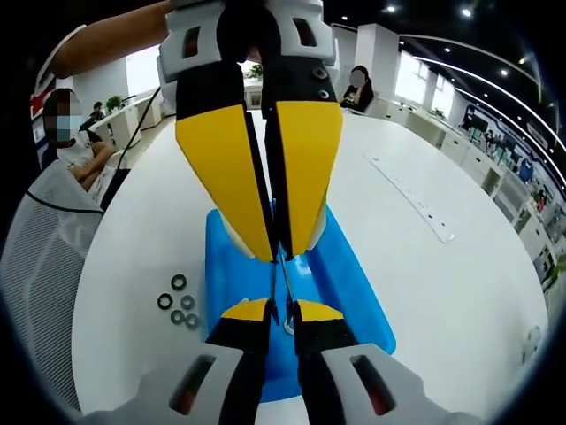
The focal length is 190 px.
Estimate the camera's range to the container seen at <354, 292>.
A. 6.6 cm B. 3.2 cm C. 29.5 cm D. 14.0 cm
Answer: D.
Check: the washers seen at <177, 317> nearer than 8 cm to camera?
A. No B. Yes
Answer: A.
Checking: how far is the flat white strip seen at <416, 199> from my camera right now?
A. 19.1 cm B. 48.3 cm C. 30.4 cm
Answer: C.
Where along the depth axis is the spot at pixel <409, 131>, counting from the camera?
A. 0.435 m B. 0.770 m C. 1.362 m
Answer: B.
